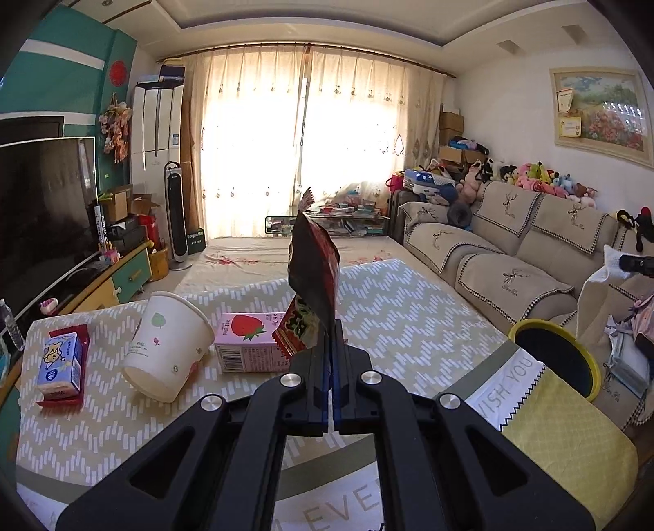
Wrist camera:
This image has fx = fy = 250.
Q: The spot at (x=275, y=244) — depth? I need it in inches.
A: The spot at (x=275, y=244) sits about 86.4 inches away.
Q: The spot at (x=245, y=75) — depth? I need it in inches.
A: The spot at (x=245, y=75) sits about 78.0 inches away.
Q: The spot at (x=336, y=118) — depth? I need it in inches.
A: The spot at (x=336, y=118) sits about 92.4 inches away.
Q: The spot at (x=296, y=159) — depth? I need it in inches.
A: The spot at (x=296, y=159) sits about 97.7 inches away.
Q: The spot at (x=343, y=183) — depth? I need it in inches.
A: The spot at (x=343, y=183) sits about 105.2 inches away.
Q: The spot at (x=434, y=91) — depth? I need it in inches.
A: The spot at (x=434, y=91) sits about 89.6 inches away.
